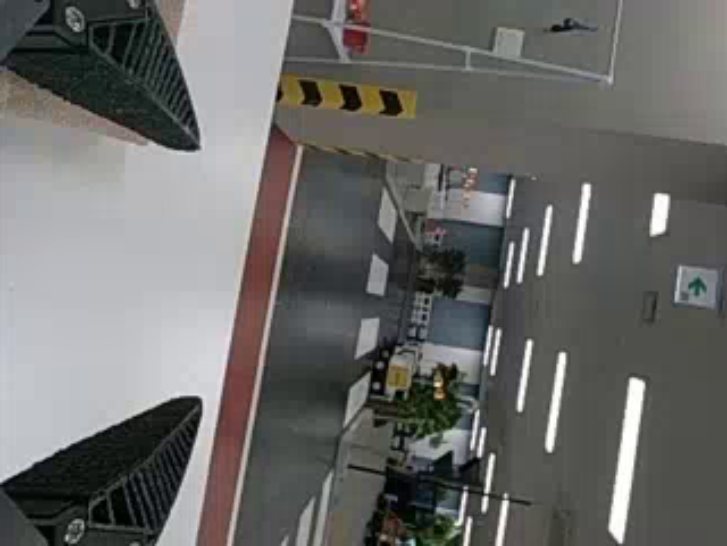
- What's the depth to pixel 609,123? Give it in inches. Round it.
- approx. 81 inches
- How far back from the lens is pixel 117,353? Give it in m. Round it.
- approx. 0.42 meters
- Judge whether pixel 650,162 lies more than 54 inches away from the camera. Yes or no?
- yes
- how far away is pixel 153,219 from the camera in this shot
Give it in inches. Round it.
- approx. 17 inches
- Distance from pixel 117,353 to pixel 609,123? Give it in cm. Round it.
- approx. 218 centimeters
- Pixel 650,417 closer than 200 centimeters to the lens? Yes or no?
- no
